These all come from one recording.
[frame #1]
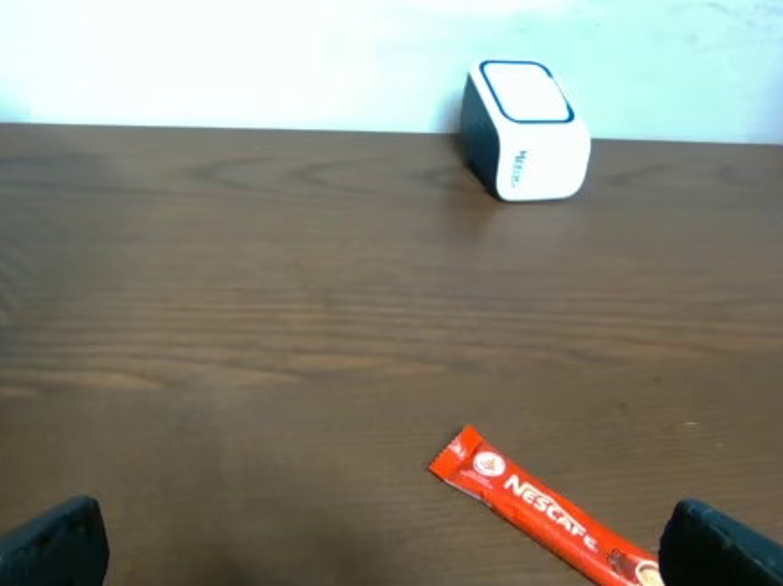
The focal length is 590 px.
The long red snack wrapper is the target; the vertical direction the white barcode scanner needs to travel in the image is down.
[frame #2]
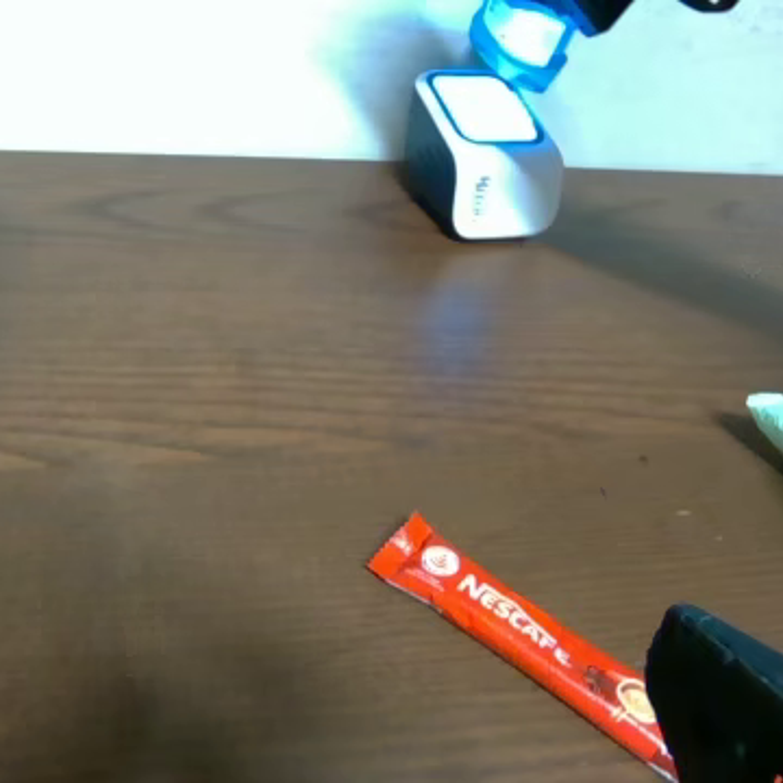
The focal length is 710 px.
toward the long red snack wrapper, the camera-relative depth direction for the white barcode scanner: closer
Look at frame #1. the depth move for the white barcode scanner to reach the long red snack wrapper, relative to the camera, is closer
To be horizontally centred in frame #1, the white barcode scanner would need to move left.
